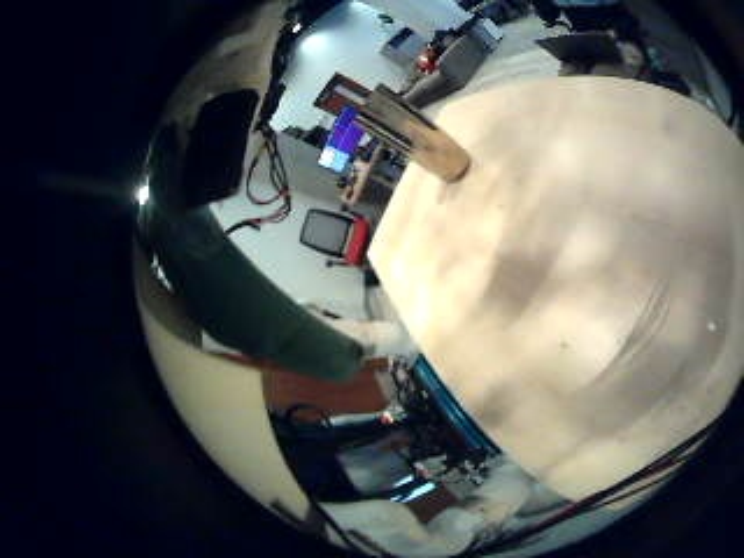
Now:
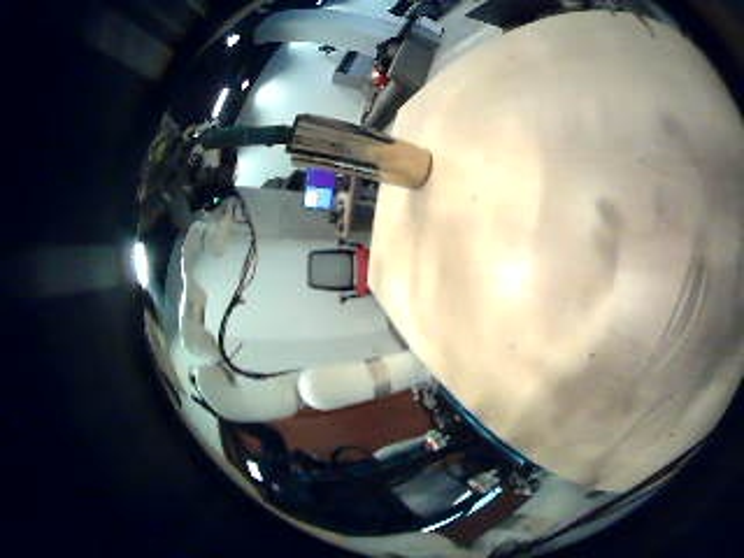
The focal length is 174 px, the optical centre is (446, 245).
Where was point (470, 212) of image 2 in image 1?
[493, 216]
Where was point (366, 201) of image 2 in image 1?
[377, 175]
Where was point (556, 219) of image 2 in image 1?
[560, 240]
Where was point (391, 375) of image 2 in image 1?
[379, 339]
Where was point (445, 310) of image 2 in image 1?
[447, 291]
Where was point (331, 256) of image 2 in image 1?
[329, 219]
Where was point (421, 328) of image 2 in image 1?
[417, 304]
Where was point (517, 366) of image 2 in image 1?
[500, 347]
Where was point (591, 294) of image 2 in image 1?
[572, 300]
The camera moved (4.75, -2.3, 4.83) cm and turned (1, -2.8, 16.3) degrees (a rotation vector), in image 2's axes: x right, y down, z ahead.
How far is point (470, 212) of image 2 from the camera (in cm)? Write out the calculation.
Match in image 1: (493, 216)
Lens distortion: small
Corrected for the turn = (493, 216) rotated by (-1, 2.8, -16.3) degrees = (492, 205)
Parallax in x = 492 - 470 = 22 px
Pixels from centre = 492 - 446 = 46 px
Depth = (focal length * move right - pixels from centre * move ahead) / parallax = (174 * 4.75 - 46 * 4.83) / 22 = (826.5 - 222.18) / 22 = 604.32 / 22 = 27.5 cm
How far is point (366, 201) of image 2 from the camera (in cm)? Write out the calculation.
Match in image 1: (377, 175)
Lens distortion: small
Corrected for the turn = (377, 175) rotated by (-1, 2.8, -16.3) degrees = (371, 200)
Parallax in x = 371 - 366 = 5 px, too small to triangulate
Depth ~ 241.4 cm
